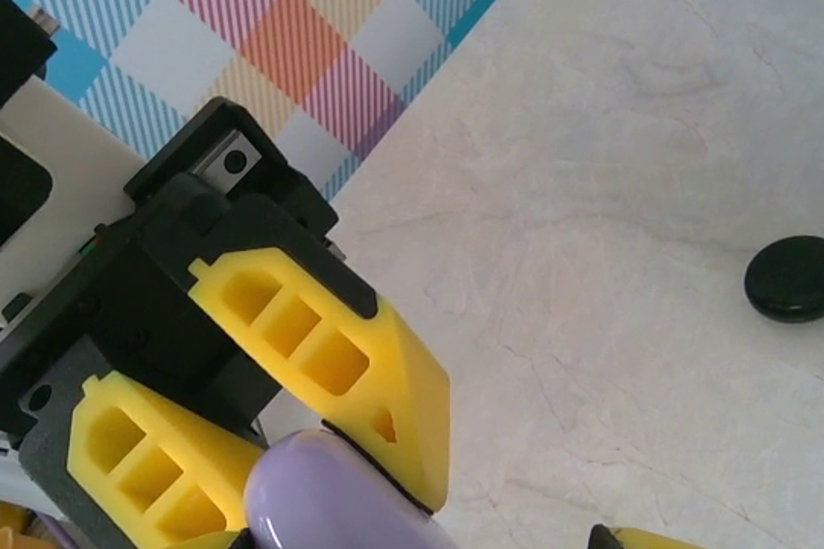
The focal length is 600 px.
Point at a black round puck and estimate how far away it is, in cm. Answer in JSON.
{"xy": [798, 279], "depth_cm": 30.7}
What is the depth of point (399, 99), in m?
0.728
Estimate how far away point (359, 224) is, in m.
0.632
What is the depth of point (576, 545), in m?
0.344
